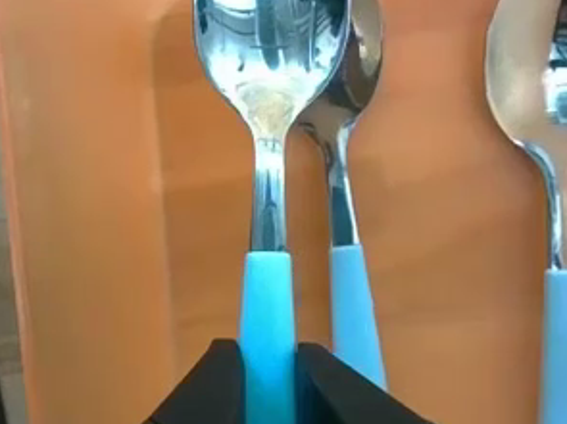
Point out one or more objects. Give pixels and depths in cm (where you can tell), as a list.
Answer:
- orange tray (435, 213): 15.8 cm
- spoon (262, 137)

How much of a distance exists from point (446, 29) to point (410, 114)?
21mm

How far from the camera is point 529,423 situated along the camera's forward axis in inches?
6.30

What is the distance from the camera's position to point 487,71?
0.493 feet

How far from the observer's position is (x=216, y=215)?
16.1cm

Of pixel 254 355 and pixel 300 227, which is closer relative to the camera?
pixel 254 355

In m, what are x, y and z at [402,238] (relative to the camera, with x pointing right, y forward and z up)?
(0.029, 0.159, -0.007)

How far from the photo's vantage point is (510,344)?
159 millimetres

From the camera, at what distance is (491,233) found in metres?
0.158

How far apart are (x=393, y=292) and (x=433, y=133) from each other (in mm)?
40

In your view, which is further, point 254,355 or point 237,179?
point 237,179

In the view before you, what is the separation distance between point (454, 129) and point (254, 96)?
0.218ft

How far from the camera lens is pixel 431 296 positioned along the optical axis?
16.0 cm

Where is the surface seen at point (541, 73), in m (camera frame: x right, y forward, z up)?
(0.057, 0.148, 0.030)

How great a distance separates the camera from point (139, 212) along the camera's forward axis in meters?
0.157

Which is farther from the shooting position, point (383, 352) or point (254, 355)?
point (383, 352)

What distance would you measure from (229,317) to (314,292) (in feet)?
0.075

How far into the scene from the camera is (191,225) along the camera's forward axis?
16.1 cm
